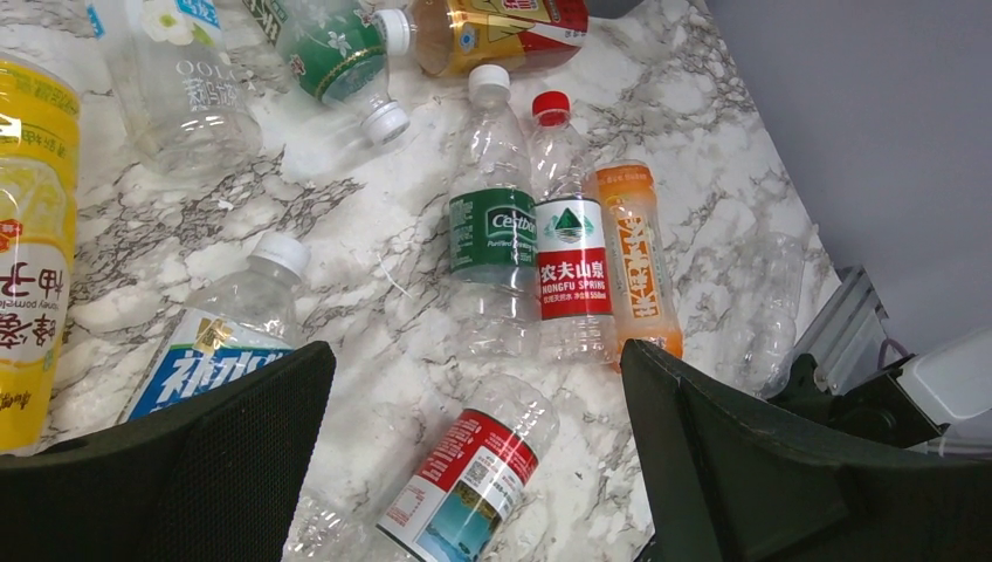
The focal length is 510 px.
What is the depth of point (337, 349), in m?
0.336
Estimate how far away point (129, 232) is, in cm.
28.8
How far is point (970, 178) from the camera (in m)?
0.588
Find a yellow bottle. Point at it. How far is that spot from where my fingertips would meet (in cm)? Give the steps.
Where the fingertips would meet: pixel (475, 351), depth: about 14.9 cm
Yellow bottle: pixel (29, 234), depth: about 22.2 cm
Forward = object depth - fingertip depth = 22.2 - 14.9 = 7.3 cm
Right of the fingertips: about -20.0 cm
Down from the fingertips: about -4.2 cm
Total distance = sqrt(forward^2 + right^2 + down^2) = sqrt(7.3^2 + (-20.0)^2 + (-4.2)^2) = 21.7 cm
